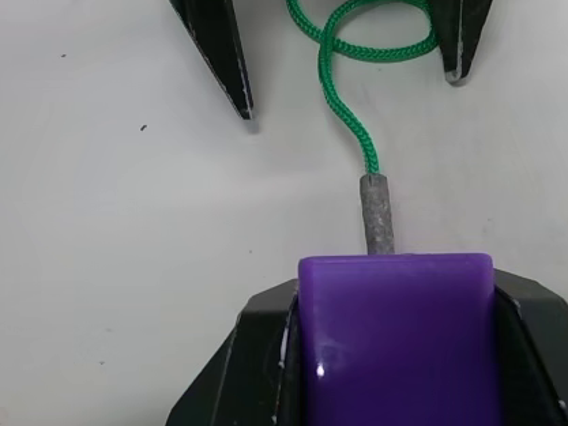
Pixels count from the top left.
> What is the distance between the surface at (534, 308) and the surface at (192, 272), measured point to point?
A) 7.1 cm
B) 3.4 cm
A
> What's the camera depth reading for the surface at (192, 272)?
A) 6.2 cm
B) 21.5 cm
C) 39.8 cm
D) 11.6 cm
D
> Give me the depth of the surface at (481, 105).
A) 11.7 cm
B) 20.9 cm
A
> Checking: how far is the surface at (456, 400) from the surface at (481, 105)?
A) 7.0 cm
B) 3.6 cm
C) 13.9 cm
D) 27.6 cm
A
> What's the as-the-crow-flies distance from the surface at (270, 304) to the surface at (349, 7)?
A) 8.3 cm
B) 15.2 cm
A
